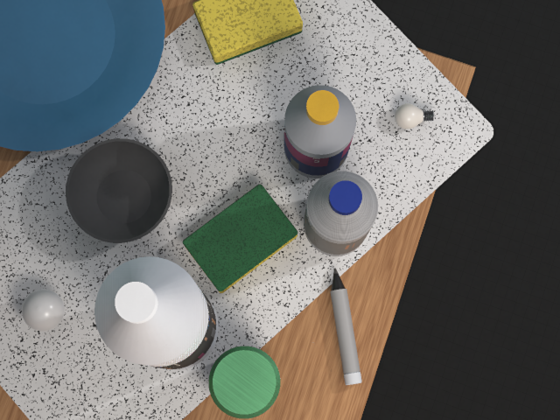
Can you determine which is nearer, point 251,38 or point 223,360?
point 223,360

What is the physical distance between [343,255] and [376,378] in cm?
81.8

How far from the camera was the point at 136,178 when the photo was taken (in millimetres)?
1081

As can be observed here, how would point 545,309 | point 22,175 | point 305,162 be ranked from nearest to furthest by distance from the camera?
point 305,162
point 22,175
point 545,309

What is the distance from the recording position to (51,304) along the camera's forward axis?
1022 millimetres

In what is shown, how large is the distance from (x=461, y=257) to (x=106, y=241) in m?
0.985

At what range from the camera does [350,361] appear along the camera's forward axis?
3.393 feet

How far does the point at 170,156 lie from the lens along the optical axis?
1.089 m

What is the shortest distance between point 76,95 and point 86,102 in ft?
0.049

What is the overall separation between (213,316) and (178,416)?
0.419 feet

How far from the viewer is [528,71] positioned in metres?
1.936

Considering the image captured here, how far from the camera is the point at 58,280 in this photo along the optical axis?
1.066 metres

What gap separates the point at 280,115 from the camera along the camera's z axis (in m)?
1.097

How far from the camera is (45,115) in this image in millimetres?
1088

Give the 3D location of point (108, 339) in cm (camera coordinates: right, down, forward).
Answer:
(-13.8, 10.4, 81.5)

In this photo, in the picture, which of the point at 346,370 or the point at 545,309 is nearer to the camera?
the point at 346,370

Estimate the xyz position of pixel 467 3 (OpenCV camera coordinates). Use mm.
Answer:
(362, -399, 1960)
